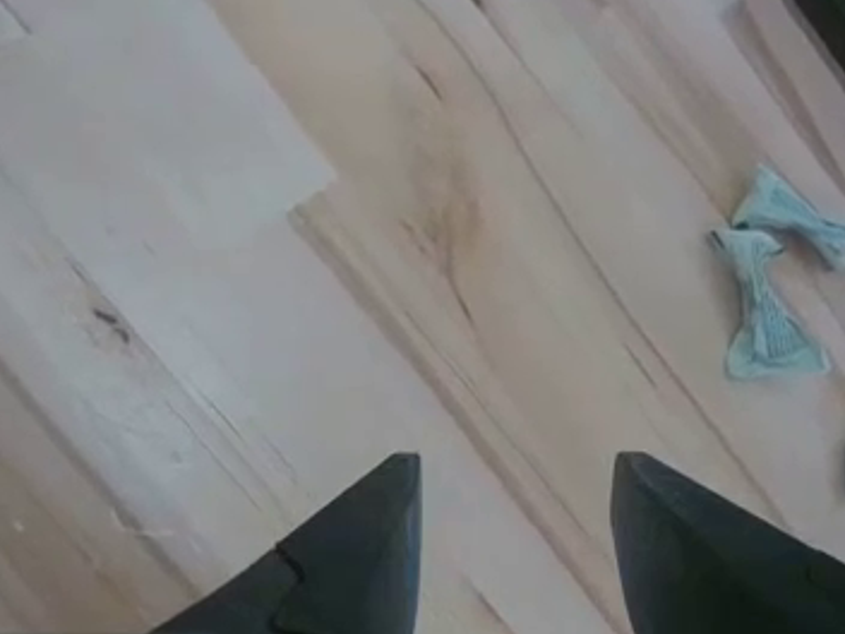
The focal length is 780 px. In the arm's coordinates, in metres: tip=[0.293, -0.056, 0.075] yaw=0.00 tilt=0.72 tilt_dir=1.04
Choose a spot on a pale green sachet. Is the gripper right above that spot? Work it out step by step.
Pale green sachet: at (774, 351)
Going straight down, the gripper lands at: (333, 505)
Error right in the image ≈ 0.149 m
Error up in the image ≈ 0.054 m
Image right, in the arm's axes = (cos(yaw), sin(yaw)) = (cos(0.00), sin(0.00)) = (1.000, 0.000)
Image up, in the arm's axes = (-sin(yaw), cos(yaw)) = (0.000, 1.000)
Move = error right × image right + error up × image up = 0.149 × (1.000, 0.000) + 0.054 × (0.000, 1.000) = (0.149, 0.054) m
New position = tip + move = (0.293, -0.056) + (0.149, 0.054) = (0.442, -0.002) m
Length of the move = √(0.149² + 0.054²) = 0.158 m
Lined up (within 0.02 m)? 0.158 ≥ 0.02, so no
